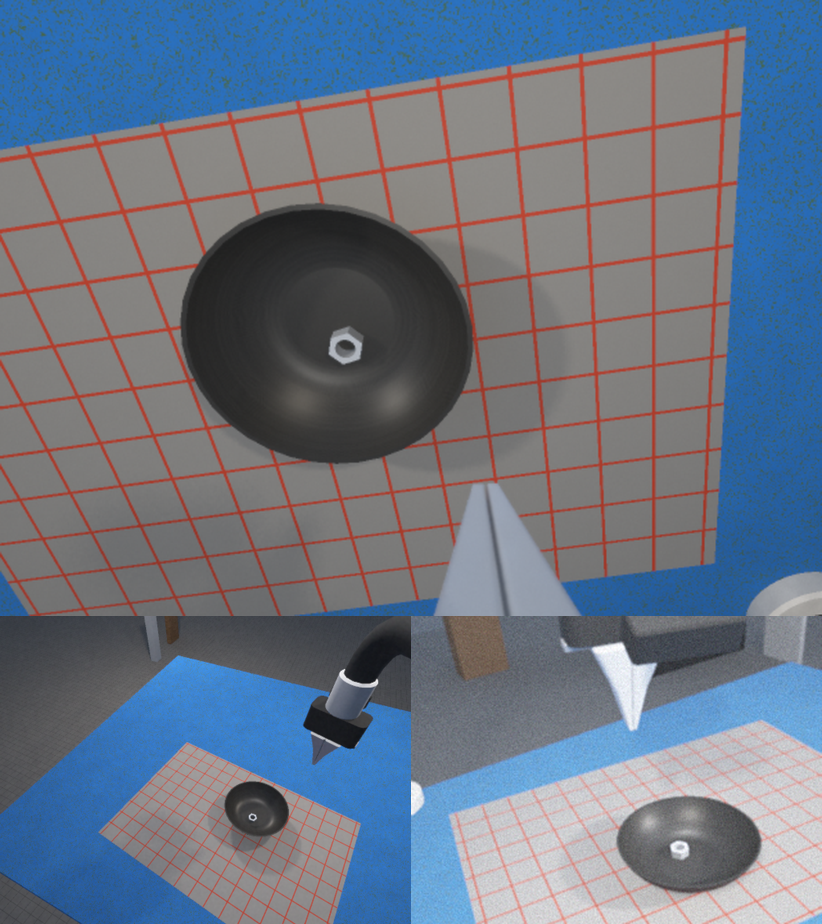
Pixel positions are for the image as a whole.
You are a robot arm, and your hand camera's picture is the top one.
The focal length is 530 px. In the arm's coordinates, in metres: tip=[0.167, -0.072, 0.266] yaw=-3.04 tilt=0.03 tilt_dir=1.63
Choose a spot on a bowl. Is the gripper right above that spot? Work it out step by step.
Bowl: pixel (292, 317)
Where the gripper would land: (451, 236)
Error right in the picture ~ -0.099 m
Error up in the picture ~ -0.049 m
Picture right, in the arm's axes = (cos(yaw), sin(yaw)) = (cos(-3.04), sin(-3.04)) = (-0.995, -0.101)
Picture up, in the arm's axes = (-sin(yaw), cos(yaw)) = (0.101, -0.995)
Move = error right * picture right + error up * picture up = -0.099 * (-0.995, -0.101) + (-0.049) * (0.101, -0.995) = (0.094, 0.059) m
New position = tip + move = (0.167, -0.072) + (0.094, 0.059) = (0.261, -0.013) m
Distance to move = sqrt(0.094**2 + 0.059**2) = 0.111 m
Lined up (within 0.02 m)? 0.111 >= 0.02, so no
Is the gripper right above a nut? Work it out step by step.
Nut: pixel (341, 353)
Where the gripper would land: (451, 236)
Error right in the picture ~ -0.070 m
Error up in the picture ~ -0.072 m
Picture right, in the arm's axes = (cos(yaw), sin(yaw)) = (cos(-3.04), sin(-3.04)) = (-0.995, -0.101)
Picture up, in the arm's axes = (-sin(yaw), cos(yaw)) = (0.101, -0.995)
Move = error right * picture right + error up * picture up = -0.070 * (-0.995, -0.101) + (-0.072) * (0.101, -0.995) = (0.062, 0.079) m
New position = tip + move = (0.167, -0.072) + (0.062, 0.079) = (0.229, 0.007) m
Distance to move = sqrt(0.062**2 + 0.079**2) = 0.100 m
Lined up (within 0.02 m)? 0.100 >= 0.02, so no
